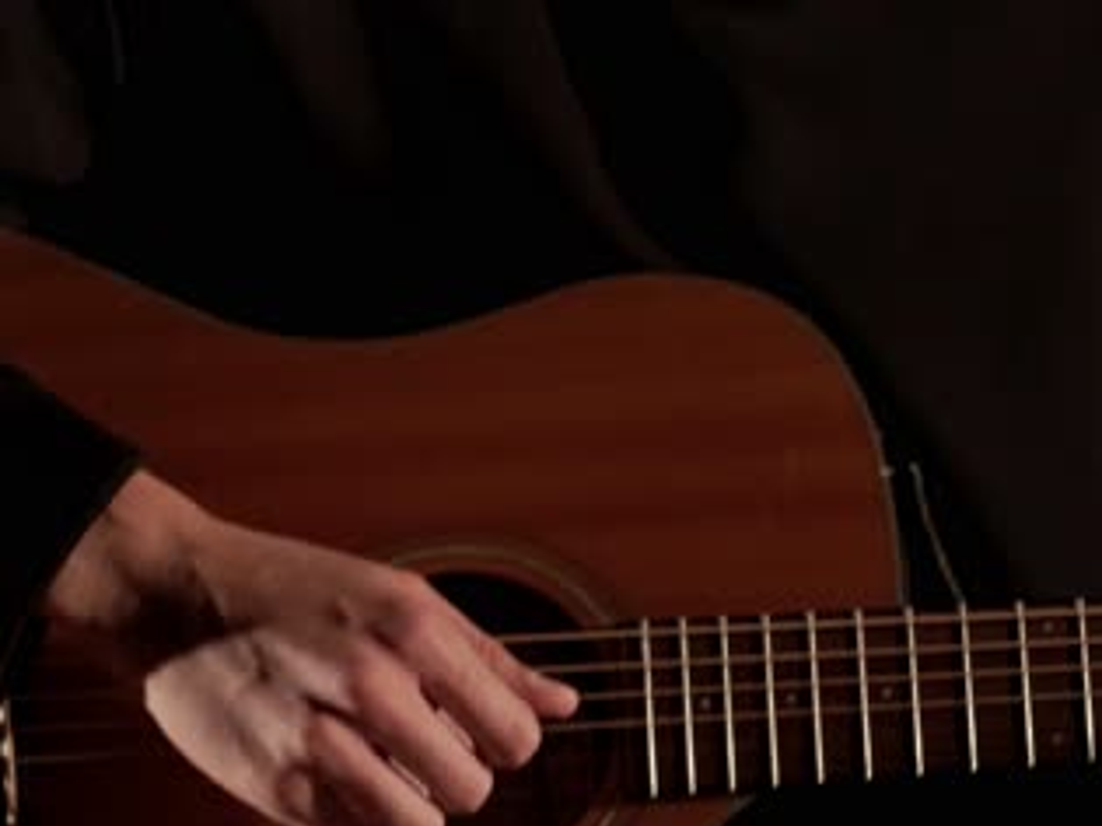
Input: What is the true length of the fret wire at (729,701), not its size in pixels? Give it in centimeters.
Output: close to 5.5 cm
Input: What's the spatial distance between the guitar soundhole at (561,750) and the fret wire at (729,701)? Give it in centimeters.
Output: Somewhere around 5.6 cm.
